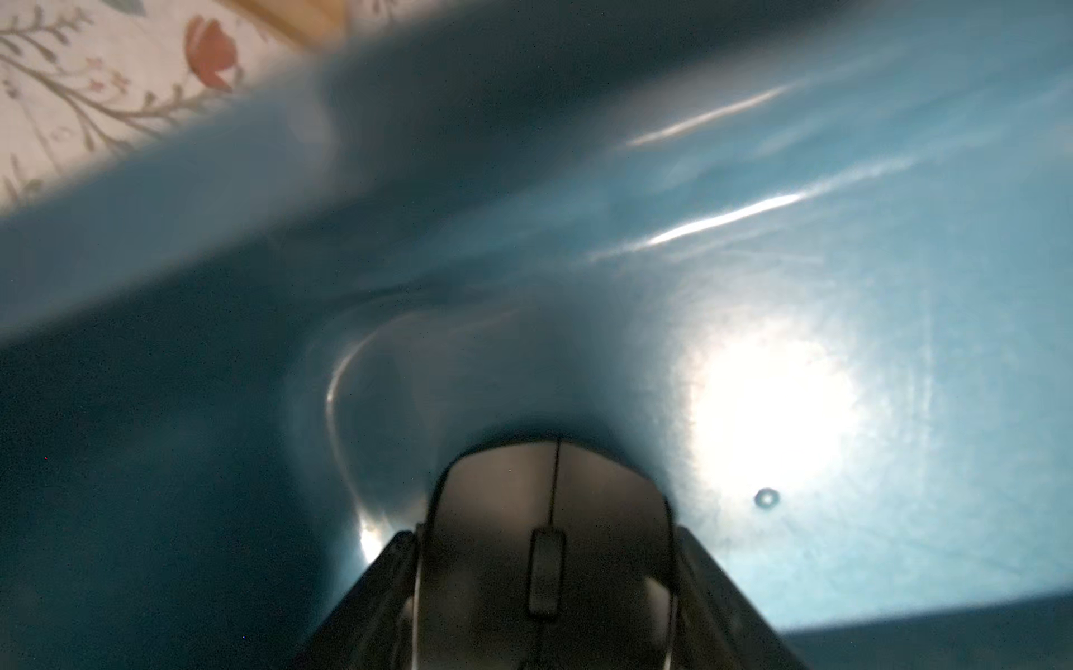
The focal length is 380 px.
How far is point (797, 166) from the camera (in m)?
0.071
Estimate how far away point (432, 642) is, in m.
0.077
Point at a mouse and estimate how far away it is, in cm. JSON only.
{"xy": [534, 554], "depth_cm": 7.9}
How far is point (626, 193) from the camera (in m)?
0.076
